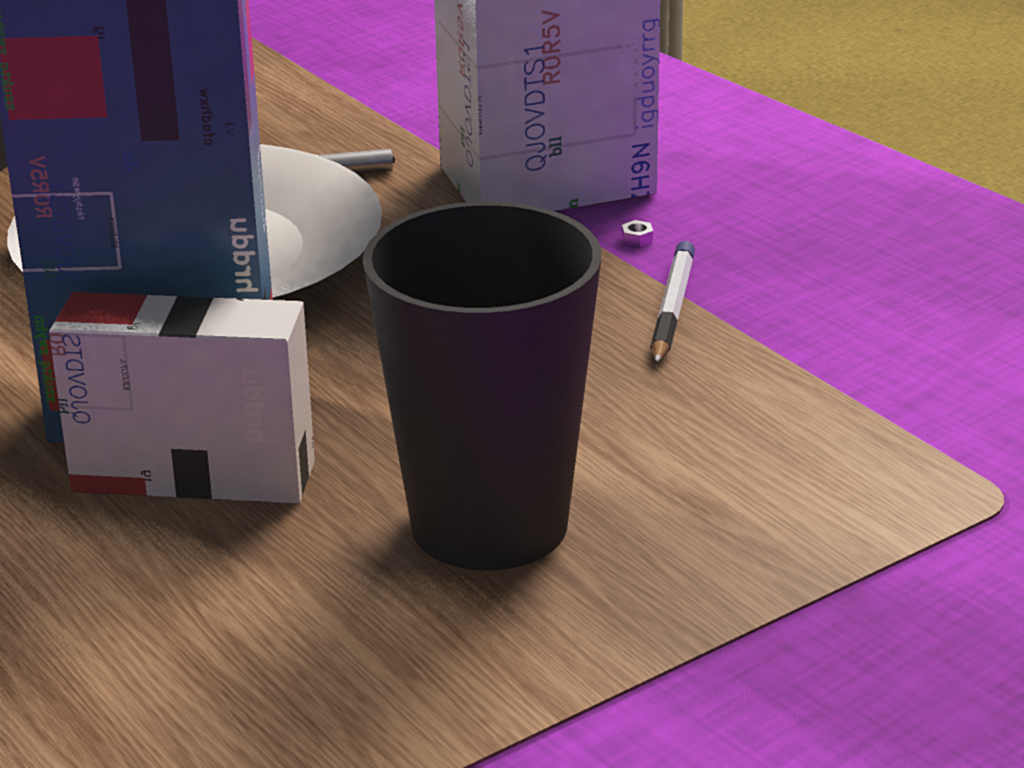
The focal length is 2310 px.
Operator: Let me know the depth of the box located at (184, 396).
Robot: 83.9 centimetres, roughly.
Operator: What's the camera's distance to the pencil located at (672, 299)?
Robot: 97.2 centimetres, roughly.
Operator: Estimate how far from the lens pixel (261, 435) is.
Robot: Estimated at 84.4 centimetres.
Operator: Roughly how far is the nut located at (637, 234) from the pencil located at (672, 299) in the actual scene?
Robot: About 6.7 centimetres.
